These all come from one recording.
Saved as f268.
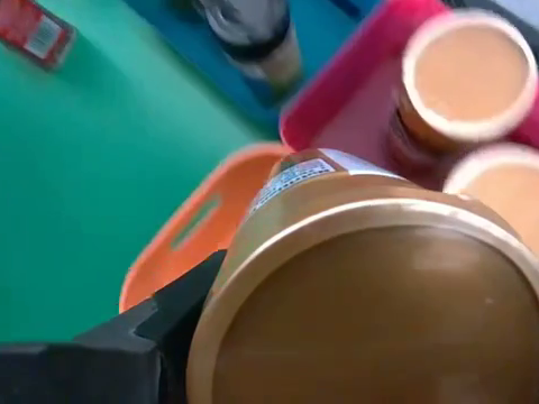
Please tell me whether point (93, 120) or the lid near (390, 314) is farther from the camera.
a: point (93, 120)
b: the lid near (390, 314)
a
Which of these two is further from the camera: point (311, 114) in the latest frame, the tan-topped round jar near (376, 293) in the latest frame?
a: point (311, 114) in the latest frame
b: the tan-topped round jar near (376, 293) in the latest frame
a
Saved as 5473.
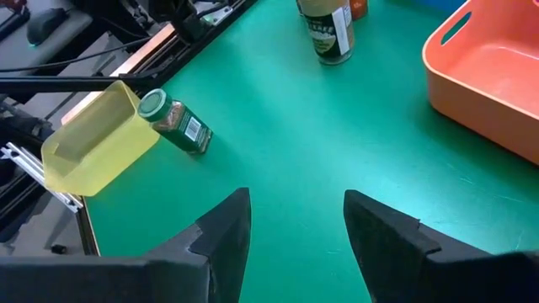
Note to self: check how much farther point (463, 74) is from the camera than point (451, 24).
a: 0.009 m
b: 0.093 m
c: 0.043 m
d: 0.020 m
c
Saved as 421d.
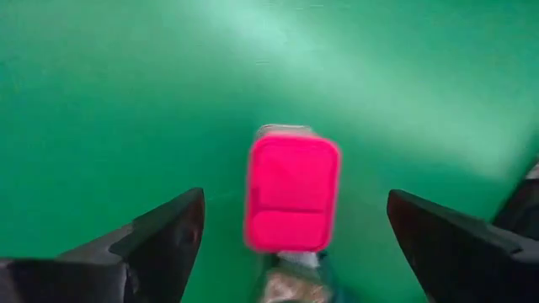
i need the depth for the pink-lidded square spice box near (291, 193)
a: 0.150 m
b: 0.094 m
a
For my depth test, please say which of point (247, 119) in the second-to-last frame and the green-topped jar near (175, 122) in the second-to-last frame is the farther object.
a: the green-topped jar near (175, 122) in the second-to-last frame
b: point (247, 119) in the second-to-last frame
b
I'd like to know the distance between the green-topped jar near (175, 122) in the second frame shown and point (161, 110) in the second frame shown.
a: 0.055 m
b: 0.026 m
b
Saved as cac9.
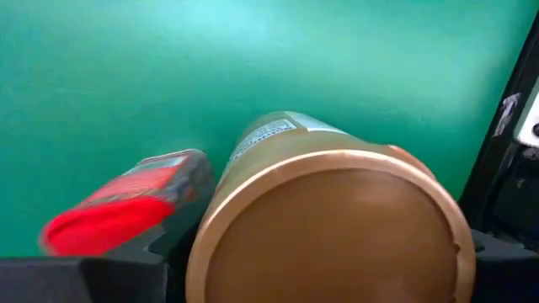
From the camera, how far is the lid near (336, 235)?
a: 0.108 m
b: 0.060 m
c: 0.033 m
b
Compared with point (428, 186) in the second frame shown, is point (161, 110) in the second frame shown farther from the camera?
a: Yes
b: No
a
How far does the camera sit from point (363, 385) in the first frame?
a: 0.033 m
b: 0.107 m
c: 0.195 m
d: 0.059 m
d
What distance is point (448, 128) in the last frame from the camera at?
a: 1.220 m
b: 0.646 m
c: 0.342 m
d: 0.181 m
d
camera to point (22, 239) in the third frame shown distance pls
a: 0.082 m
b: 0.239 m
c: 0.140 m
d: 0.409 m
b
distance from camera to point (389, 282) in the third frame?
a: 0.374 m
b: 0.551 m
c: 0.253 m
c
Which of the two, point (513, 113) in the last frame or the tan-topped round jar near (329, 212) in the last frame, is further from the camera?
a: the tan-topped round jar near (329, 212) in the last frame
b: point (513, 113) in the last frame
b
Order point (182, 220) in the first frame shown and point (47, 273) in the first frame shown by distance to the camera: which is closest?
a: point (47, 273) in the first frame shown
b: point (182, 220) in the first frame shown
b
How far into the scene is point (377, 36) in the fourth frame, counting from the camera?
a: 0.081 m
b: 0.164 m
b
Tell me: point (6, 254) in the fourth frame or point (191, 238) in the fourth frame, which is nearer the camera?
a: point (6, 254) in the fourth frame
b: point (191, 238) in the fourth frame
b
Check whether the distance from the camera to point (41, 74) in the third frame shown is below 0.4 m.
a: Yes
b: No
a
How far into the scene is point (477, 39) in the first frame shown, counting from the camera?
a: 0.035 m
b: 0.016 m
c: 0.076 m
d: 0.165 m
d
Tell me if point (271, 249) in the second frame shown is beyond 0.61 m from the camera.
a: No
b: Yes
a
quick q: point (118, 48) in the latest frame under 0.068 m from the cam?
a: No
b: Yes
a
